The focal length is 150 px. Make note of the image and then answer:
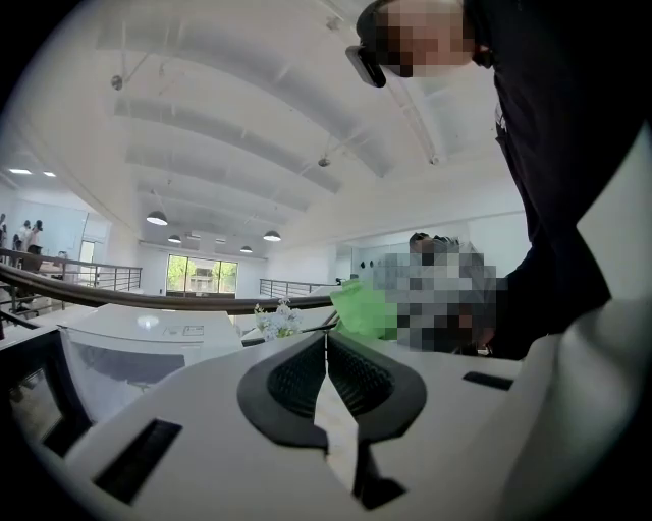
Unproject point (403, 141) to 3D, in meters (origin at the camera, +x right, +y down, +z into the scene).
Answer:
(1.431, -2.075, 2.178)

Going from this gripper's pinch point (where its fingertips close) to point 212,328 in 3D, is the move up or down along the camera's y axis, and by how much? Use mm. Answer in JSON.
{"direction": "down", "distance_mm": 127}

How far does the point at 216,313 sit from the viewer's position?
18.18 inches

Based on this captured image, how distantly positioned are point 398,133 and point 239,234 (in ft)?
19.14

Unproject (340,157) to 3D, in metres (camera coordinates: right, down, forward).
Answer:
(0.353, -2.043, 2.778)

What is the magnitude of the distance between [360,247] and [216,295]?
581.3cm

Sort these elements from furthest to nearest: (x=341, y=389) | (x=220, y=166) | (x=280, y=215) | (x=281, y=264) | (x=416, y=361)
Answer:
(x=281, y=264)
(x=280, y=215)
(x=220, y=166)
(x=341, y=389)
(x=416, y=361)

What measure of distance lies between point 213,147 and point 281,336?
3.73 m

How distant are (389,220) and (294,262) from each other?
3387 millimetres

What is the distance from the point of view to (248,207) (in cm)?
430.7

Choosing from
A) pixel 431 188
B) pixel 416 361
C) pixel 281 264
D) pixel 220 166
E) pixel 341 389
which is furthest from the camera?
pixel 281 264

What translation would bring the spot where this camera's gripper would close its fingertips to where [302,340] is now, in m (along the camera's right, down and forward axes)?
(-0.021, -0.001, -0.018)

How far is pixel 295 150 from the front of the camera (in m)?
2.68

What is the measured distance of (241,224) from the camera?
5.05 meters

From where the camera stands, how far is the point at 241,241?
18.508ft

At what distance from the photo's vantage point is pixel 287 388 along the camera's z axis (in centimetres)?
6.4

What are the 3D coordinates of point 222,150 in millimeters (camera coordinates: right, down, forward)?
(-2038, -2209, 2430)

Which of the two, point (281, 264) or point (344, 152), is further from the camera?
point (281, 264)

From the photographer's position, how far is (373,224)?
3.27 metres

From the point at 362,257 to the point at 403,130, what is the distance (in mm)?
3772

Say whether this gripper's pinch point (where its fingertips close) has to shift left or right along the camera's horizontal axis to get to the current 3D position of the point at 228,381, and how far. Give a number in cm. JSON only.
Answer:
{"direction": "left", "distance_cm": 4.8}

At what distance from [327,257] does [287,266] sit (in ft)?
5.62

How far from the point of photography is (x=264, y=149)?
2.62 metres

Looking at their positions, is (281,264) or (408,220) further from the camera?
(281,264)

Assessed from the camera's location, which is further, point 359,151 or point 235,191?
point 235,191

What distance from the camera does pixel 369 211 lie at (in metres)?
3.35

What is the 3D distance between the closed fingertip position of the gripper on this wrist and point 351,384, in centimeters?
4.1
